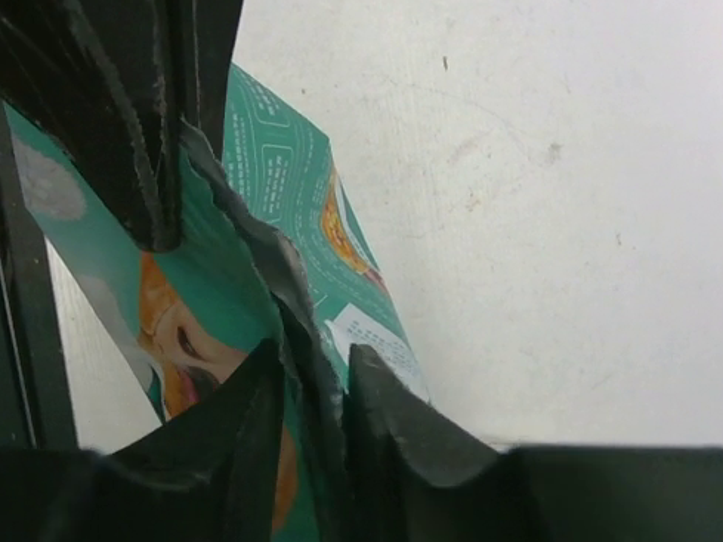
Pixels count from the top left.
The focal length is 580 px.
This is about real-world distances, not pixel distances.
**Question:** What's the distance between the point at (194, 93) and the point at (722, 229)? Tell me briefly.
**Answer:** 627 millimetres

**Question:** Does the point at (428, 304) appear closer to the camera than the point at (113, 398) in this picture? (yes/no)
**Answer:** no

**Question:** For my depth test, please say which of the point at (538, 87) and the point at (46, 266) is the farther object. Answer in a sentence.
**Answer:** That's the point at (538, 87).

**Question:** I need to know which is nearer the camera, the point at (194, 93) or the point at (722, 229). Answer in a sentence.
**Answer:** Pretty sure it's the point at (194, 93).

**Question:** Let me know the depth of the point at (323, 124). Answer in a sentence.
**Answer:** The point at (323, 124) sits about 484 millimetres away.

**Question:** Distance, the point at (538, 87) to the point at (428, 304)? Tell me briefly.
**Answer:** Estimated: 228 millimetres.

